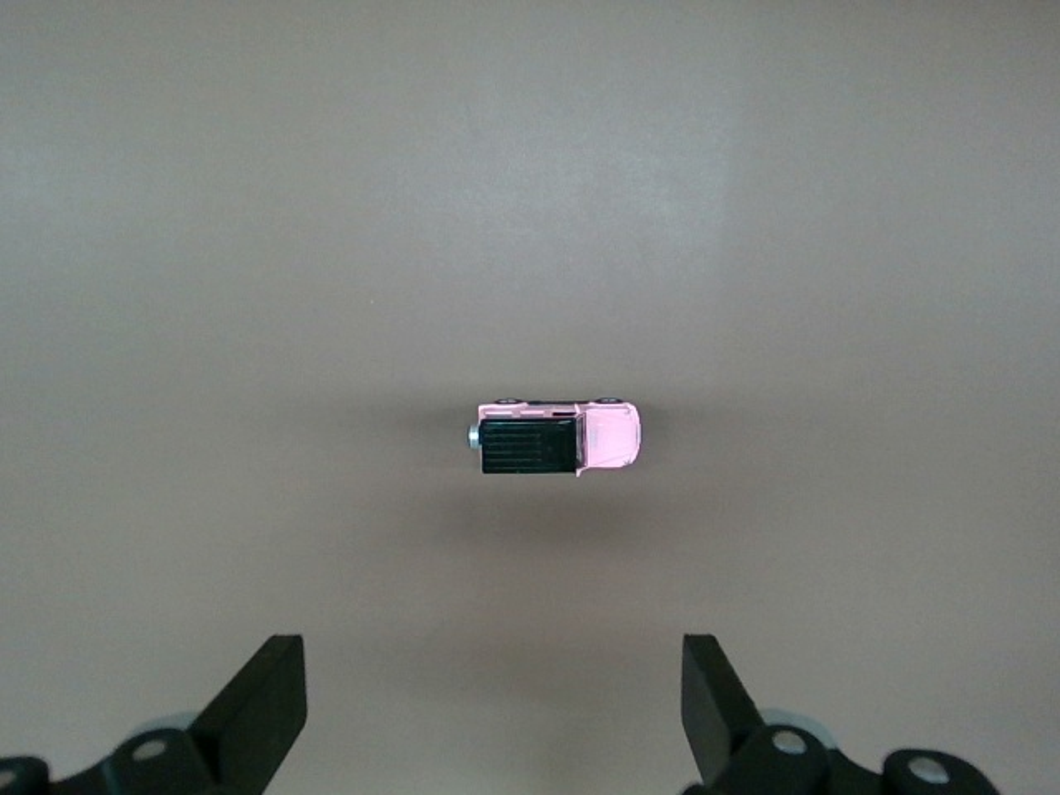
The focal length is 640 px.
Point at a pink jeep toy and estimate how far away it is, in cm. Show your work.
Pixel: (524, 438)
Edges: (469, 438), (640, 435)
Apparent size = √((640 - 469)² + (438 - 435)²) = 171 px
Physical size ≈ 12.8 cm
Depth = focal length × physical size / apparent size = 640 × 12.8 / 171 = 47.9 cm
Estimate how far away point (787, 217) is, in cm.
48.3
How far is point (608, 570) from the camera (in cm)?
54.1
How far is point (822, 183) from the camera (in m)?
0.477
